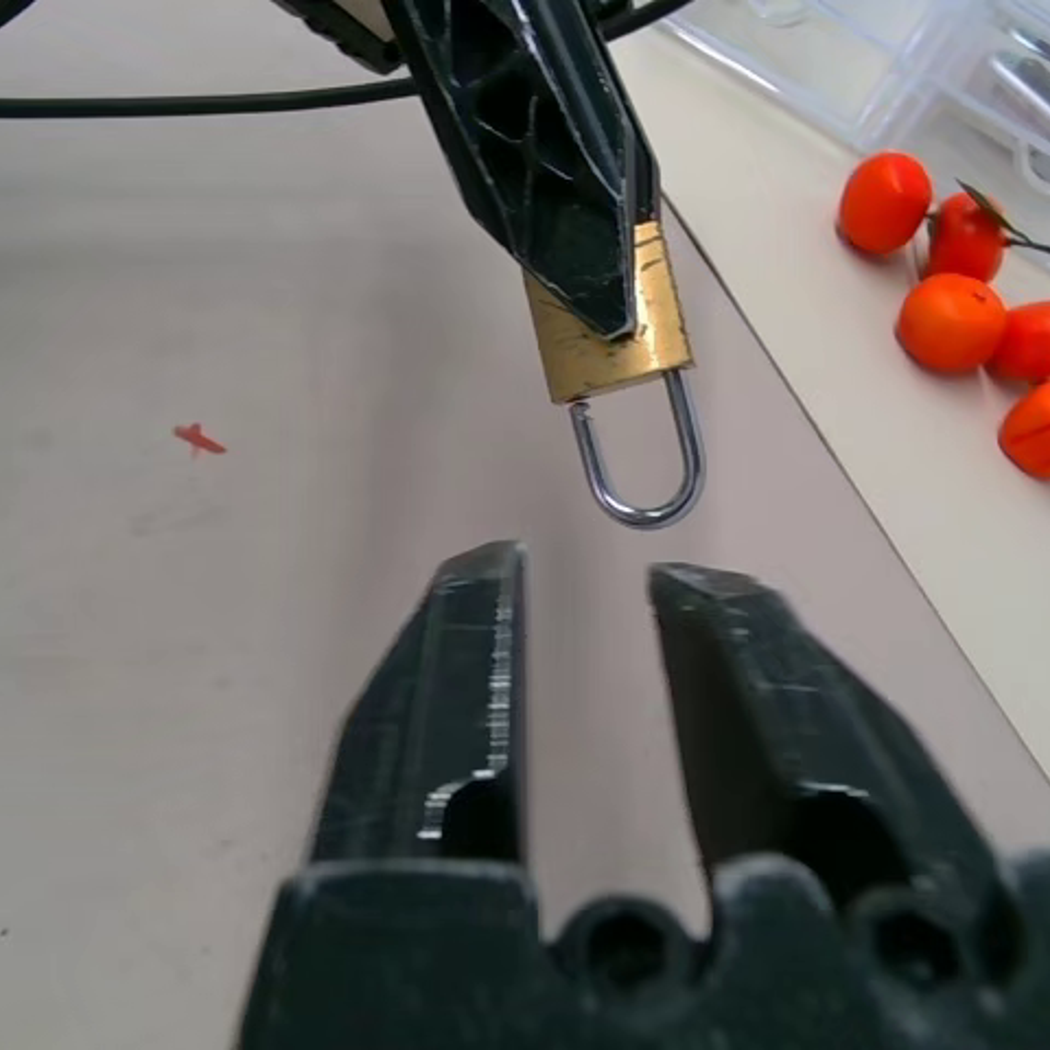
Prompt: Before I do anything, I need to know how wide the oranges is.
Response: roughly 0.04 metres

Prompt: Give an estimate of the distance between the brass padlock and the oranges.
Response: Best guess: 0.28 metres.

